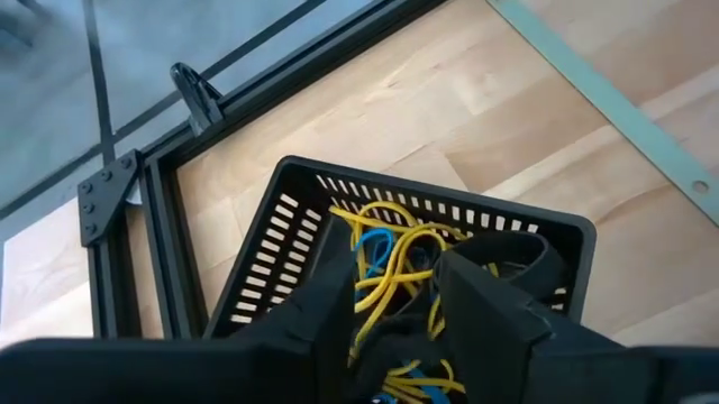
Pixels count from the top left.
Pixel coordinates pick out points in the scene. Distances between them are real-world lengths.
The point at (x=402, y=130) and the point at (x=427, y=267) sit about 4.1 in from each other.
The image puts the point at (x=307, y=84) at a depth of 11.1 in.
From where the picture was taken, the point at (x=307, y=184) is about 8.1 in away.
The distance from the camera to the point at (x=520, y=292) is 3.1 in.
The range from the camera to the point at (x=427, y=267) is 7.1 in.
